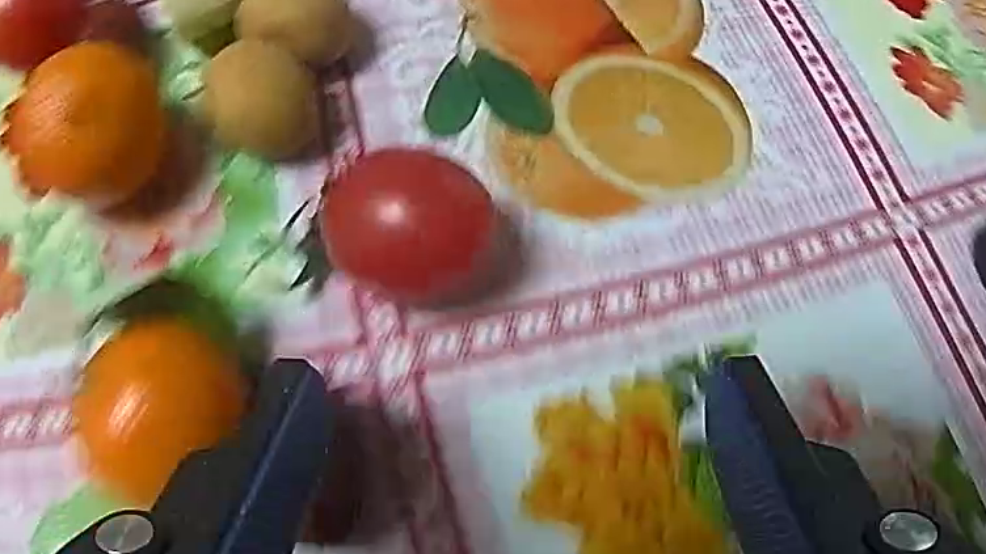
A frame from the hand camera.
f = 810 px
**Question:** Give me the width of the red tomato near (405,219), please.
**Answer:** about 3.3 cm

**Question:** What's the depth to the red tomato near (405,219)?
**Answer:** about 14.3 cm

